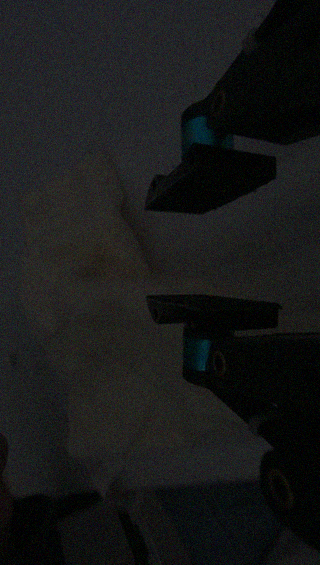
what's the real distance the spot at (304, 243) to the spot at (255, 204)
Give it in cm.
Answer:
Approximately 3.3 centimeters
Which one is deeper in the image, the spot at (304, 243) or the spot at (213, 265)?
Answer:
The spot at (213, 265)
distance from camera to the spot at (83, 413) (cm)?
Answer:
Approximately 25.9 centimeters
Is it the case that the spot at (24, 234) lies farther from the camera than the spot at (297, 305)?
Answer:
Yes
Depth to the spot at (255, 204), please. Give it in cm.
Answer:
Approximately 15.6 centimeters
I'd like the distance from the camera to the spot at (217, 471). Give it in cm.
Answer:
Approximately 20.0 centimeters
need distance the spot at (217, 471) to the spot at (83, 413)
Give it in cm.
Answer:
Approximately 12.5 centimeters
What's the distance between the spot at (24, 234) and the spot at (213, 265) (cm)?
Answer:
Approximately 21.3 centimeters
